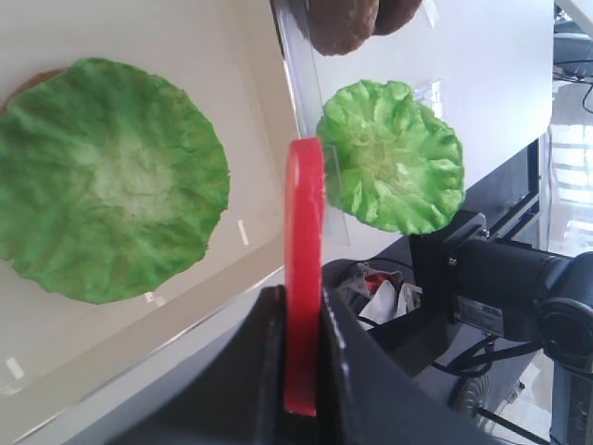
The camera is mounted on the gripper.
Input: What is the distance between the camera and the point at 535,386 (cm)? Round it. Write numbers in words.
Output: Two hundred eighty-eight centimetres.
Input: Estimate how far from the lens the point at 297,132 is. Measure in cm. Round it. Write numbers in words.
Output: Thirty centimetres.
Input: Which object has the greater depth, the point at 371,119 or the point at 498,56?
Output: The point at 498,56.
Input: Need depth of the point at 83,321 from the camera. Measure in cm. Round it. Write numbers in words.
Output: Twenty-five centimetres.
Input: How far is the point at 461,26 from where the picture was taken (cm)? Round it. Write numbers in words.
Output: Forty-four centimetres.
